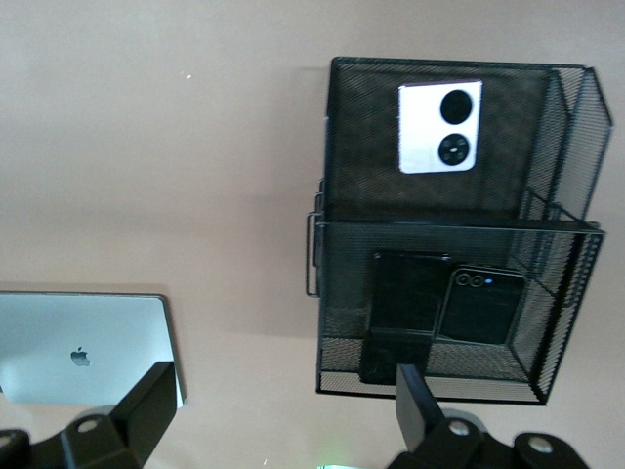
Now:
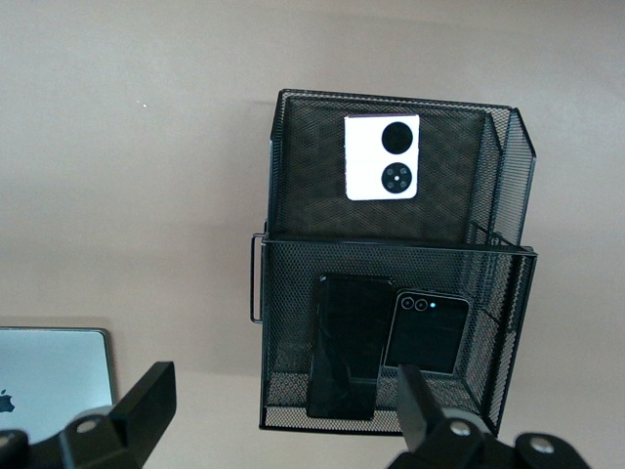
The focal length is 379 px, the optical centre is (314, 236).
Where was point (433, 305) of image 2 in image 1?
[488, 281]
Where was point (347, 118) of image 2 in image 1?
[403, 88]
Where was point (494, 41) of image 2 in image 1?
out of view
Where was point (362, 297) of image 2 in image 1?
[418, 273]
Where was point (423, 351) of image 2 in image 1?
[476, 324]
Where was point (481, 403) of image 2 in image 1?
[531, 372]
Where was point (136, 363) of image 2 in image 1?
[193, 326]
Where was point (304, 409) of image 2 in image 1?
[357, 375]
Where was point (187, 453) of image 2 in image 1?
[242, 404]
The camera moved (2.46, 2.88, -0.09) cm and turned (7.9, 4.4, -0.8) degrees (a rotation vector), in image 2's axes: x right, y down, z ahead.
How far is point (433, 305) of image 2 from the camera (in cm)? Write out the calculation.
In image 1: (488, 281)
Lens distortion: small
Corrected for the turn = (488, 281) rotated by (-7.9, -4.4, 0.8) degrees = (457, 335)
Parallax in y = 335 - 305 = 30 px
Pixels from centre = 335 - 236 = 99 px
Depth = (focal length * move down - pixels from centre * move ahead) / parallax = (379 * 2.88 - 99 * (-0.09)) / 30 = (1091.52 - (-8.91)) / 30 = 1100.43 / 30 = 36.7 cm
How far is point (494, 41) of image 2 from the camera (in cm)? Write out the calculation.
In image 1: out of view, so can't triangulate
Depth by eye ≈ 43.4 cm
